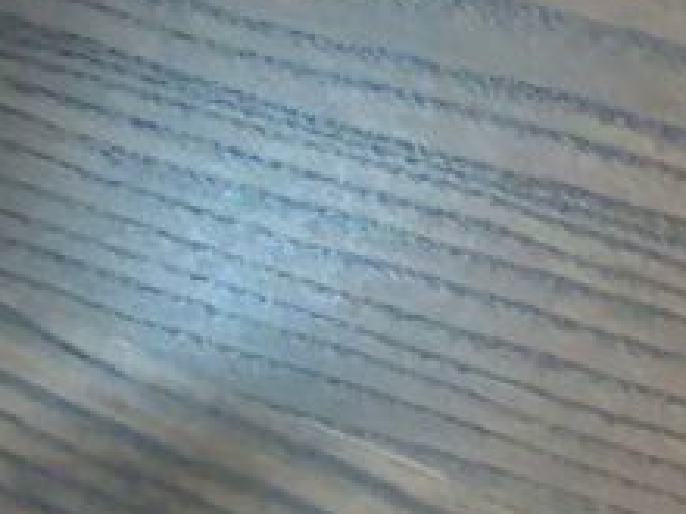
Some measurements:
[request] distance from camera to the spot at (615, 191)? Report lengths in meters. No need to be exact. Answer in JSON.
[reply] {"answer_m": 0.21}
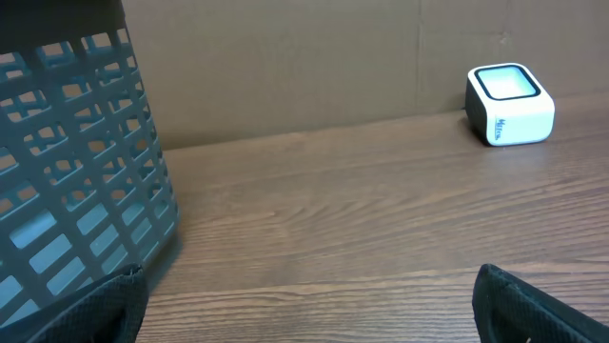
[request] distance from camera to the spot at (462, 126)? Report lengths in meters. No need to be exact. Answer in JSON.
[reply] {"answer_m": 0.54}
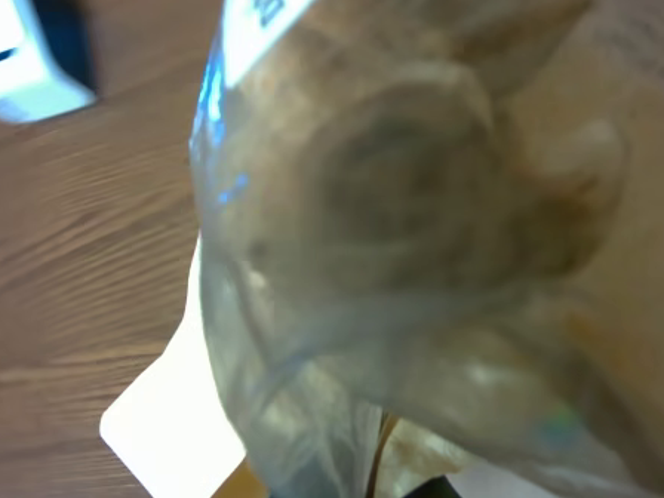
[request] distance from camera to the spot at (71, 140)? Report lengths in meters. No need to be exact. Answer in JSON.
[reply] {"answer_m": 0.45}
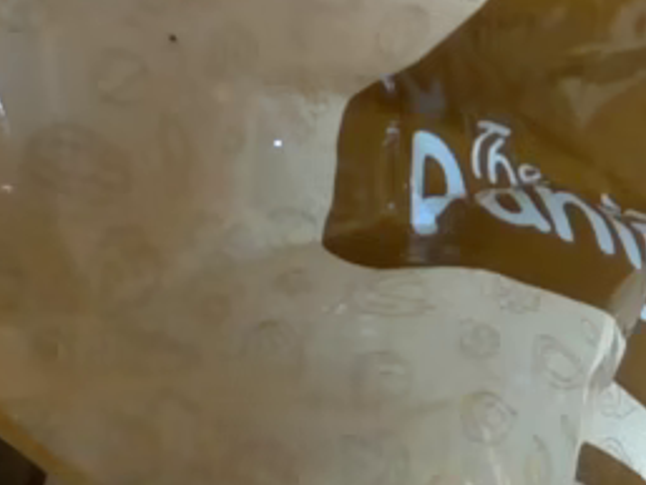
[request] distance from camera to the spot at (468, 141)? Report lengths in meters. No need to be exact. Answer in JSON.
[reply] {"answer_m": 0.11}
